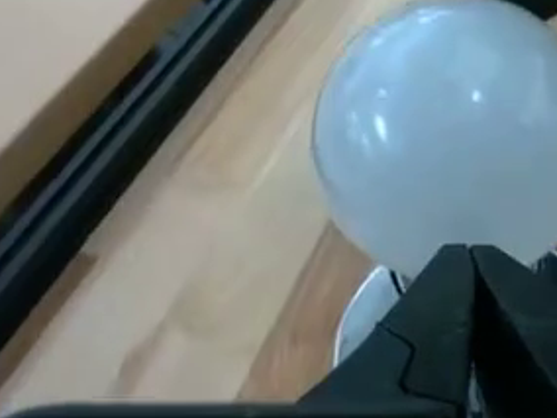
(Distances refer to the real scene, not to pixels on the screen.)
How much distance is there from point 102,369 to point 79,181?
0.293 feet

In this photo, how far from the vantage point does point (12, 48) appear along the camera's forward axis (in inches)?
16.25

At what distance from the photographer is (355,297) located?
243 mm

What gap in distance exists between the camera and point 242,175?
0.306 metres

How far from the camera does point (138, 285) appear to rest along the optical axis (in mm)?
286

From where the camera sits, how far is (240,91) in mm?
342

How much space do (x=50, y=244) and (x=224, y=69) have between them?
0.419 feet

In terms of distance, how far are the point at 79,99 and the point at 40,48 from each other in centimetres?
5.4

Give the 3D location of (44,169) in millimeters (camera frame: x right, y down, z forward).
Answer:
(-118, -21, 359)

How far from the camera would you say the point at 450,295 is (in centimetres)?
8.1

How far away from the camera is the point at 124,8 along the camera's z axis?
1.335ft

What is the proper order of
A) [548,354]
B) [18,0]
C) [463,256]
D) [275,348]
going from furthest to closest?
[18,0]
[275,348]
[463,256]
[548,354]

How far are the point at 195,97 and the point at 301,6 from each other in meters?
0.086

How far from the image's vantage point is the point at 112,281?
0.958 ft

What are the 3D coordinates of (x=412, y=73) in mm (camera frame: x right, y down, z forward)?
(24, -24, 111)

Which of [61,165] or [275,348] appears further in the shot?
[61,165]

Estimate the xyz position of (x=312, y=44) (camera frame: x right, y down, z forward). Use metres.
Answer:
(0.019, -0.091, 0.350)

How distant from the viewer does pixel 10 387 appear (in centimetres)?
27.5

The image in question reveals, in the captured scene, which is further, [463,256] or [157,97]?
[157,97]

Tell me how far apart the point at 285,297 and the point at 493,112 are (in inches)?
6.58

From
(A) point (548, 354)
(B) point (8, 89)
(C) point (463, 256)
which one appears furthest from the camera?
(B) point (8, 89)

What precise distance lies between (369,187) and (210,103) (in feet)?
0.789

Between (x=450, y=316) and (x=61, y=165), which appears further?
(x=61, y=165)
